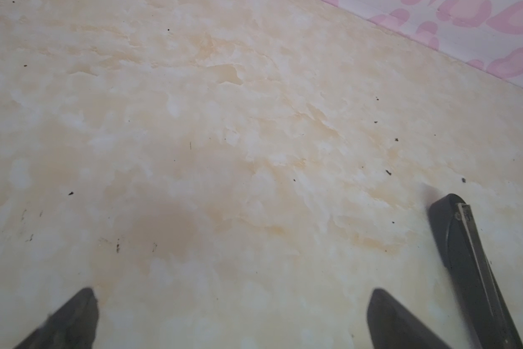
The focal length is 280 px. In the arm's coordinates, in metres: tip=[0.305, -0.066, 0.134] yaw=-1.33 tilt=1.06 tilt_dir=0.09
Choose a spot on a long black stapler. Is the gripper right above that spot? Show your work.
Long black stapler: at (468, 263)
Going straight down, the gripper lands at: (178, 323)
Error right in the image ≈ 0.251 m
Error up in the image ≈ 0.042 m
Image right, in the arm's axes = (cos(yaw), sin(yaw)) = (cos(-1.33), sin(-1.33)) = (0.238, -0.971)
Image up, in the arm's axes = (-sin(yaw), cos(yaw)) = (0.971, 0.238)
Move = error right × image right + error up × image up = 0.251 × (0.238, -0.971) + 0.042 × (0.971, 0.238) = (0.101, -0.234) m
Target = tip + move = (0.305, -0.066) + (0.101, -0.234) = (0.406, -0.300) m
Length of the move = √(0.101² + (-0.234)²) = 0.255 m
Lined up (within 0.02 m)? 0.255 ≥ 0.02, so no
